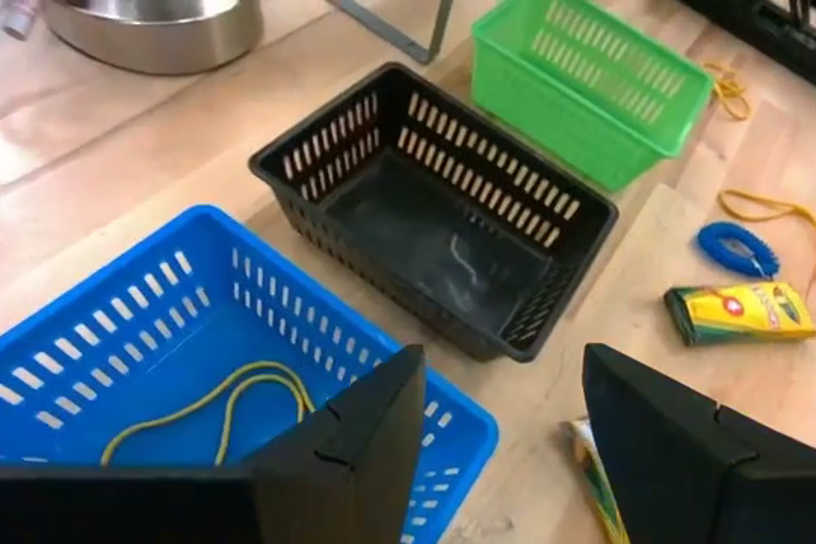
[request] Is the separation between the black tray near <414, 189> and the tool tip below 40 cm? Reply YES or NO.
[reply] YES
[request] In the end effector's frame, what displacement reaches the green tray near <608, 95>? Give it in centimeters. Digits only. Count left and down and forward as positive.
[reply] [-10.4, -5.8, +32.0]
[request] Please report the left/right offset of the slotted blue plastic tray near <198, 307> from the gripper. Give it in centimeters. Digits only. Use signs: + is left.
[reply] +13.1
